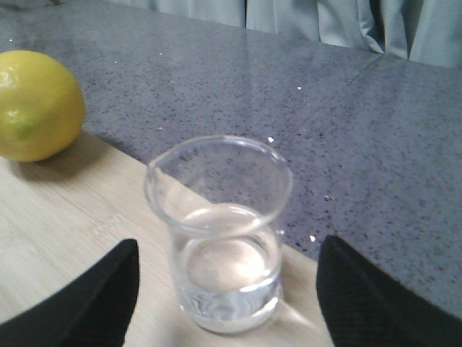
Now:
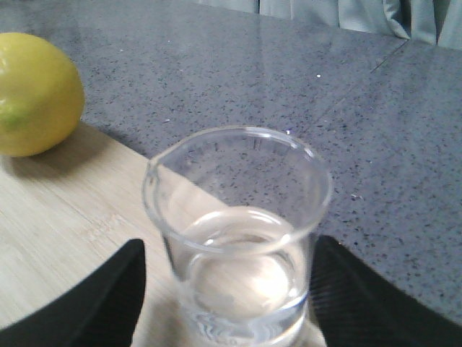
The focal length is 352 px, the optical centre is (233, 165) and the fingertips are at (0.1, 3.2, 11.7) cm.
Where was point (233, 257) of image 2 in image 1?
[218, 239]
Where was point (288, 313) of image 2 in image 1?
[263, 291]
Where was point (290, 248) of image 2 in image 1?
[265, 236]
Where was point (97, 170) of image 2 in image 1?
[98, 174]
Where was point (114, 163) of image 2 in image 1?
[113, 167]
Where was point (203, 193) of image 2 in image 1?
[193, 194]
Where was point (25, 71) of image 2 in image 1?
[35, 86]
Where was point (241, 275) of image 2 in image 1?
[226, 263]
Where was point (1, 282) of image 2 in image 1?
[19, 272]
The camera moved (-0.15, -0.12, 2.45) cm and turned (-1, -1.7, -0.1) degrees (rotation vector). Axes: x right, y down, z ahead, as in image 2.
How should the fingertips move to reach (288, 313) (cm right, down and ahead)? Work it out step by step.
Match in image 1: (263, 291)
Lens distortion: small
Without the rotation = (263, 291) rotated by (1, 1.7, 0.1) degrees = (273, 285)
Disparity in y = 285 - 313 = -28 px
Pixels from centre = 285 - 165 = 120 px
Depth = (focal length * move down - pixels from centre * move ahead) / disparity = (352 * (-0.12) - 120 * 2.45) / (-28) = (-42.24 - 294) / (-28) = -336.24 / (-28) = 12.0 cm
Right of the camera = (x - centre x) * depth / focal length = (288 - 233) * 12.0 / 352 = 1.9 cm
Down from the camera = (y - centre y) * depth / focal length = (313 - 165) * 12.0 / 352 = 5.0 cm
From the fingertips = (right, down, depth) - fingertips = (1.9, 5.0, 12.0) - (0.1, 3.2, 11.7) = (1.8, 1.8, 0.3) cm
Between the fingers? no
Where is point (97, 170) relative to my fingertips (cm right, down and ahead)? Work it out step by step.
Match in image 1: (98, 174)
Lens distortion: small
Without the rotation = (98, 174) rotated by (1, 1.7, 0.1) degrees = (110, 168)
Disparity in x = 110 - 97 = 13 px
Pixels from centre = 110 - 233 = -123 px
Depth = (focal length * move right - pixels from centre * move ahead) / disparity = (352 * (-0.15) - (-123) * 2.45) / 13 = (-52.8 - (-301.35)) / 13 = 248.55 / 13 = 19.1 cm
Right of the camera = (x - centre x) * depth / focal length = (97 - 233) * 19.1 / 352 = -7.4 cm
Down from the camera = (y - centre y) * depth / focal length = (170 - 165) * 19.1 / 352 = 0.3 cm
From the fingertips = (right, down, depth) - fingertips = (-7.4, 0.3, 19.1) - (0.1, 3.2, 11.7) = (-7.5, -2.9, 7.4) cm
Between the fingers? no
